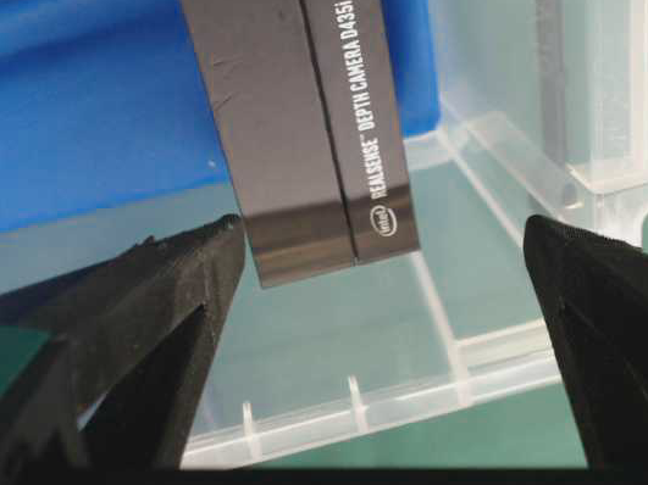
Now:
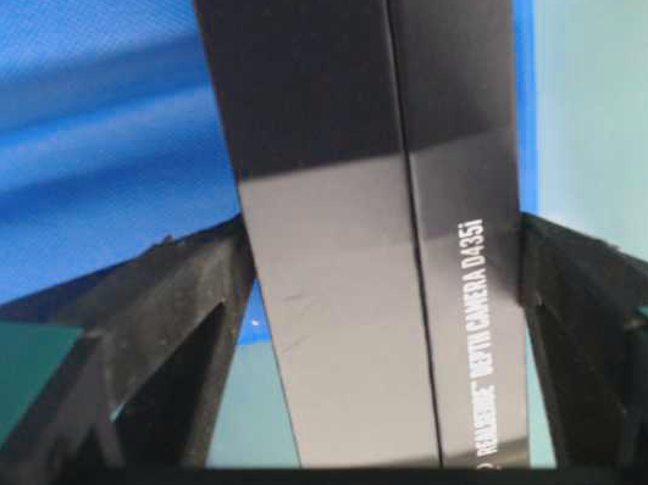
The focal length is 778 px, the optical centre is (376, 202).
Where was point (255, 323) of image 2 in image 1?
[211, 168]
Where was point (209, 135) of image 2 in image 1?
[165, 4]
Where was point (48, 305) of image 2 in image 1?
on the gripper
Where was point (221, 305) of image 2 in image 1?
on the gripper
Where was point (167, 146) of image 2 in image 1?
[132, 13]
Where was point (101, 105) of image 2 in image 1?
out of view
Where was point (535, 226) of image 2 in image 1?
on the gripper
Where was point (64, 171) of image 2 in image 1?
[50, 35]
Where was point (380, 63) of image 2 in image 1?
out of view
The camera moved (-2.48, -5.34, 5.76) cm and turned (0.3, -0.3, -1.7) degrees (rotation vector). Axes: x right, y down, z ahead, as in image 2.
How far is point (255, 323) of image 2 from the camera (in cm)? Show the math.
Match in image 1: (211, 168)
Lens distortion: small
Corrected for the turn = (211, 168) rotated by (-0.3, 0.3, 1.7) degrees = (216, 167)
Disparity in y = 167 - 323 = -156 px
Pixels from centre = 167 - 202 = -35 px
Depth = (focal length * move down - pixels from centre * move ahead) / disparity = (778 * (-5.34) - (-35) * 5.76) / (-156) = (-4154.52 - (-201.6)) / (-156) = -3952.92 / (-156) = 25.3 cm
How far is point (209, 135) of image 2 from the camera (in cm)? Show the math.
Match in image 1: (165, 4)
Lens distortion: small
Corrected for the turn = (165, 4) rotated by (-0.3, 0.3, 1.7) degrees = (176, 3)
Disparity in y = 3 - 135 = -132 px
Pixels from centre = 3 - 202 = -199 px
Depth = (focal length * move down - pixels from centre * move ahead) / disparity = (778 * (-5.34) - (-199) * 5.76) / (-132) = (-4154.52 - (-1146.24)) / (-132) = -3008.28 / (-132) = 22.8 cm
